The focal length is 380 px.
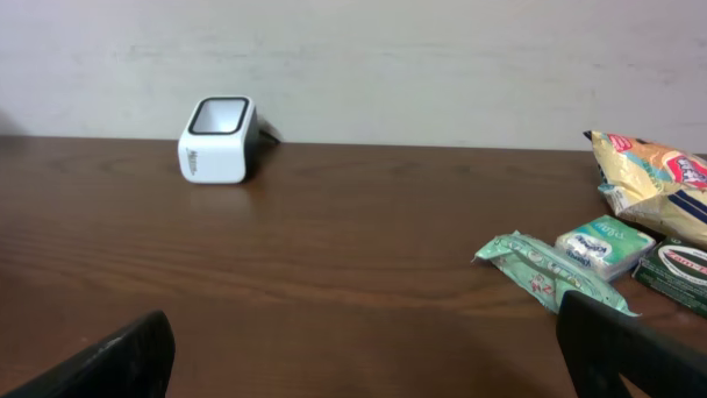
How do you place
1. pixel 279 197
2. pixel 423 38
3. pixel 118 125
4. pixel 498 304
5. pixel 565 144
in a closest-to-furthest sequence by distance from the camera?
pixel 498 304, pixel 279 197, pixel 423 38, pixel 565 144, pixel 118 125

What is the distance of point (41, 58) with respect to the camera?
60.4cm

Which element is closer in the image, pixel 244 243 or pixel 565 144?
pixel 244 243

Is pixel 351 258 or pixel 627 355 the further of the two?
pixel 351 258

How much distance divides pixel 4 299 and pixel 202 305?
0.181 metres

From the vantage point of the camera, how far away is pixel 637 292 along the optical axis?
32.5 centimetres

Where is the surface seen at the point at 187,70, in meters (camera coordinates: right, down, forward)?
(-0.258, -0.200, 0.583)

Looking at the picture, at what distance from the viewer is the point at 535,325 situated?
0.298 meters

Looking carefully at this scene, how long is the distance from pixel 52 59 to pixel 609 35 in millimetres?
829

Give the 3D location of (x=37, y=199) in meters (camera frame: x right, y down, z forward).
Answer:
(-0.406, 0.001, 0.482)

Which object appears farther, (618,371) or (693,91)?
(693,91)

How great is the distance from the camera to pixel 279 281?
0.348 metres

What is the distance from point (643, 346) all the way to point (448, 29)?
0.516 meters

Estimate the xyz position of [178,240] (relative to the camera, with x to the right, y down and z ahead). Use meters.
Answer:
(-0.187, 0.044, 0.404)

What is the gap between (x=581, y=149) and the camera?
57.0 cm

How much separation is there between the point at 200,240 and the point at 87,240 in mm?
124

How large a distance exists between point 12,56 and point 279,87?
44.5 cm

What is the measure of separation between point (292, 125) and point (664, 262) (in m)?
0.496

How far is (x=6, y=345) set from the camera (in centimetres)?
29.2

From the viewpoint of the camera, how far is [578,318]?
0.083m

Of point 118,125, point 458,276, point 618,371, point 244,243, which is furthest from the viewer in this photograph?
point 118,125

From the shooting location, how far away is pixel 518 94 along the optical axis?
1.772 ft

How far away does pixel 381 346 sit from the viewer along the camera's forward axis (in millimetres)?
285
